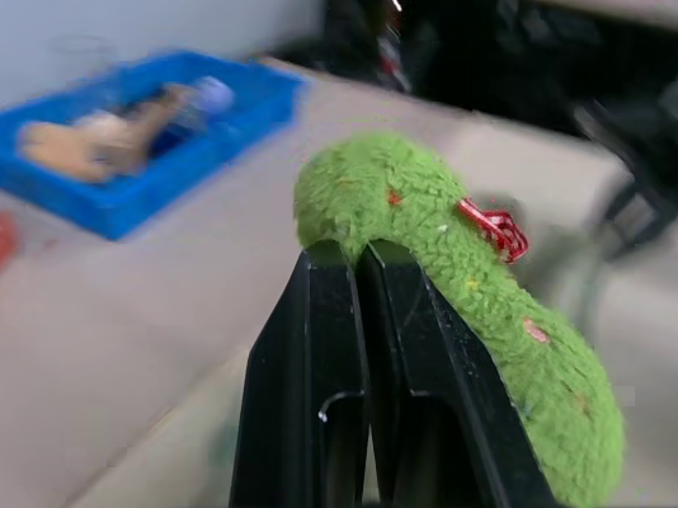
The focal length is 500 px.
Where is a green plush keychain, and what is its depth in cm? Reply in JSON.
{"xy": [376, 186], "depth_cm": 11.2}
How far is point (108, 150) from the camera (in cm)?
55.2
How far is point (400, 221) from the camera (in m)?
0.11
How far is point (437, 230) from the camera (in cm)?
11.3
